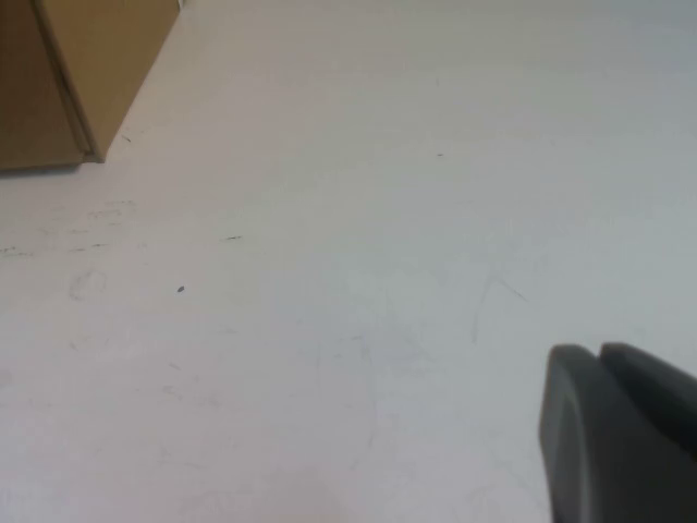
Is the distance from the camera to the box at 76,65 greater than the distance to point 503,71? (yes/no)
no
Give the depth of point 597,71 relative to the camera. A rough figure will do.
Depth: 49 cm.
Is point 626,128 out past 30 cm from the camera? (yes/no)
yes
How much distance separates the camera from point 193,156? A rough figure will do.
Around 45 cm.
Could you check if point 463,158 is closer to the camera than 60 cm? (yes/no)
yes
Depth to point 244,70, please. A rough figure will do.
I'd estimate 56 cm.
